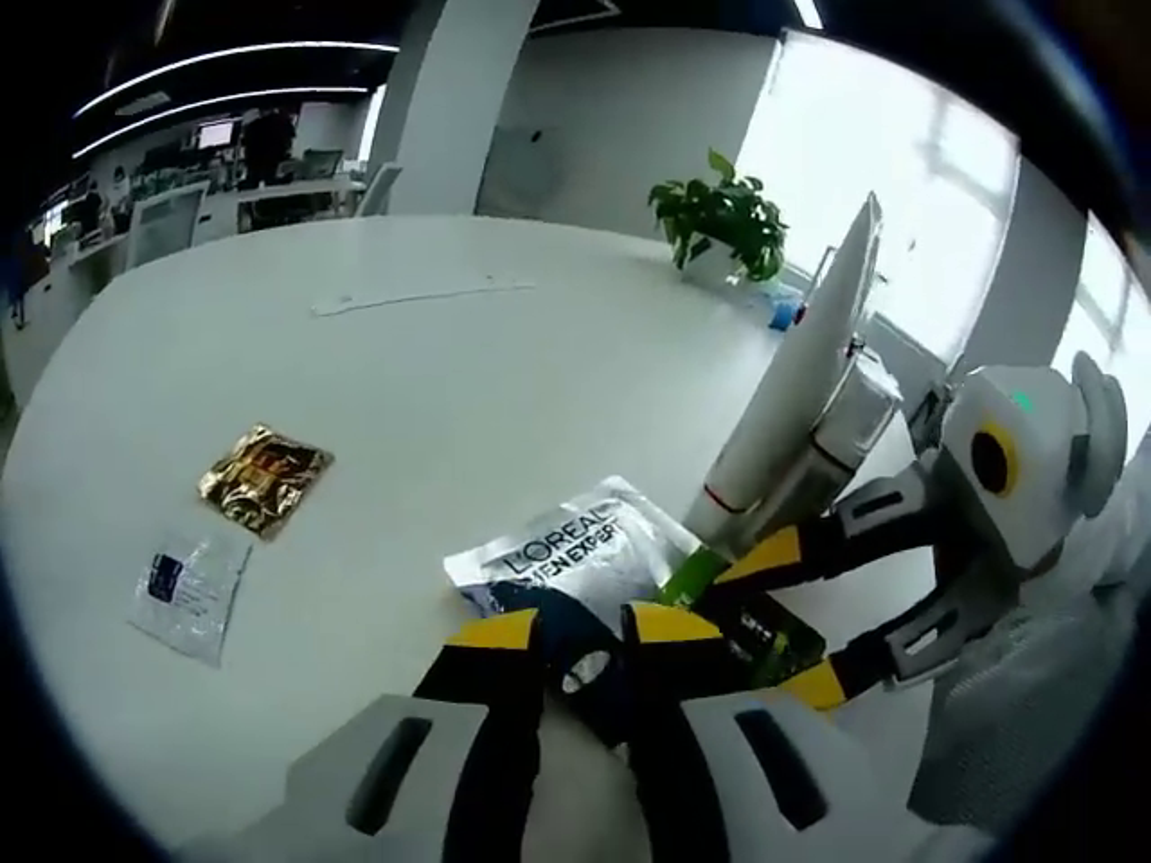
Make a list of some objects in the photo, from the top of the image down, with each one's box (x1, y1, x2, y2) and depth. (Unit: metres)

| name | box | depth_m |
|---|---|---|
| green potted plant | [649, 149, 786, 288] | 0.761 |
| office chair | [297, 149, 344, 180] | 2.037 |
| office chair | [354, 164, 403, 218] | 1.314 |
| white tube | [683, 194, 881, 543] | 0.150 |

